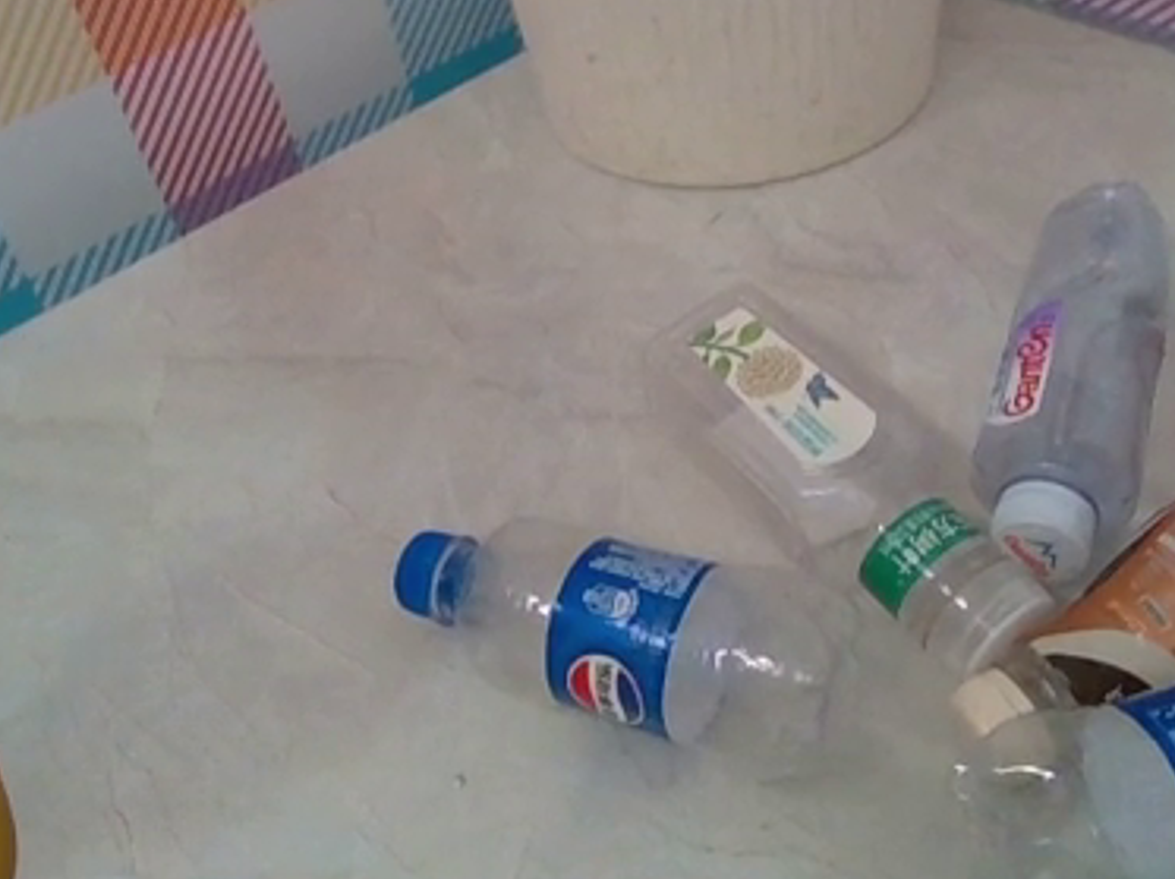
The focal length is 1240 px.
Looking at the blue-labelled bottle at (688, 650), how wide is it?

Roughly 5.3 cm

Camera distance of the blue-labelled bottle at (688, 650)?

Roughly 36.4 cm

Depth estimate for the green label at (918, 540), please.

Roughly 39.5 cm

Work out how far the green label at (918, 540) is from the blue-labelled bottle at (688, 650).

Roughly 8.6 cm

